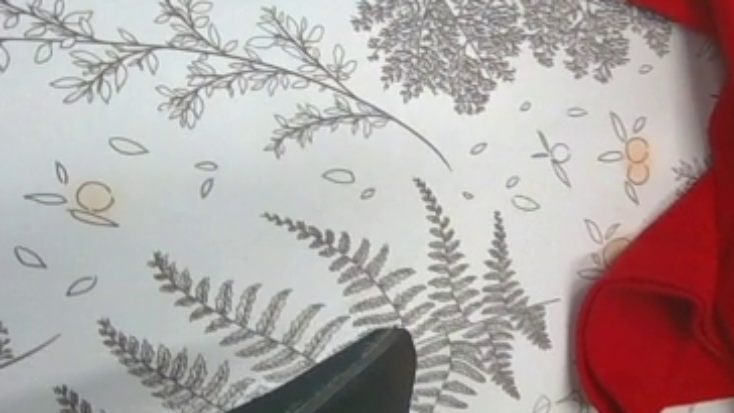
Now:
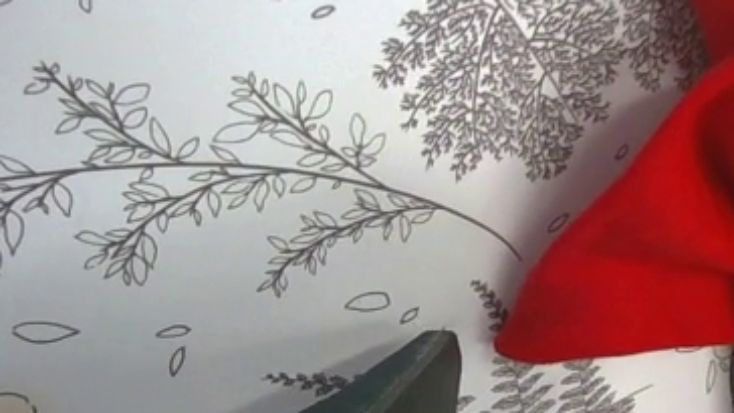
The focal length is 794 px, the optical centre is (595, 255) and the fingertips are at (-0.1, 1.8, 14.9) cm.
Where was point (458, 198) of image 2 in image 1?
[405, 115]
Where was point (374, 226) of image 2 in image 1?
[346, 122]
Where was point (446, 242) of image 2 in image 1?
[396, 145]
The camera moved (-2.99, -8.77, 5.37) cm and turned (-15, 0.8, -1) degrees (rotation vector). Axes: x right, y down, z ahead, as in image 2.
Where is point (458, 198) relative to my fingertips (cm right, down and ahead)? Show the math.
In image 1: (405, 115)
Lens distortion: small
Without the rotation = (405, 115) rotated by (15, -0.8, 1) degrees = (381, -120)
Parallax in y = -120 - 198 = -318 px
Pixels from centre = -120 - 255 = -375 px
Depth = (focal length × move down - pixels from centre × move ahead) / parallax = (794 × (-8.77) - (-375) × 5.37) / (-318) = (-6963.38 - (-2013.75)) / (-318) = -4949.63 / (-318) = 15.6 cm
Right of the camera = (x - centre x) × depth / focal length = (458 - 595) × 15.6 / 794 = -2.7 cm
Down from the camera = (y - centre y) × depth / focal length = (198 - 255) × 15.6 / 794 = -1.1 cm
From the fingertips = (right, down, depth) - fingertips = (-2.7, -1.1, 15.6) - (-0.1, 1.8, 14.9) = (-2.6, -2.9, 0.7) cm
Would closing now pinch that exact spot? no
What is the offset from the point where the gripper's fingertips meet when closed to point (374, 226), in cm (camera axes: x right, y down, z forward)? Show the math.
In image 1: (346, 122)
Lens distortion: small
Without the rotation = (346, 122) rotated by (15, -0.8, 1) degrees = (316, -113)
Parallax in y = -113 - 226 = -339 px
Pixels from centre = -113 - 255 = -368 px
Depth = (focal length × move down - pixels from centre × move ahead) / parallax = (794 × (-8.77) - (-368) × 5.37) / (-339) = (-6963.38 - (-1976.16)) / (-339) = -4987.22 / (-339) = 14.7 cm
Right of the camera = (x - centre x) × depth / focal length = (374 - 595) × 14.7 / 794 = -4.1 cm
Down from the camera = (y - centre y) × depth / focal length = (226 - 255) × 14.7 / 794 = -0.5 cm
From the fingertips = (right, down, depth) - fingertips = (-4.1, -0.5, 14.7) - (-0.1, 1.8, 14.9) = (-4.0, -2.3, -0.2) cm
Would closing now pinch that exact spot? no
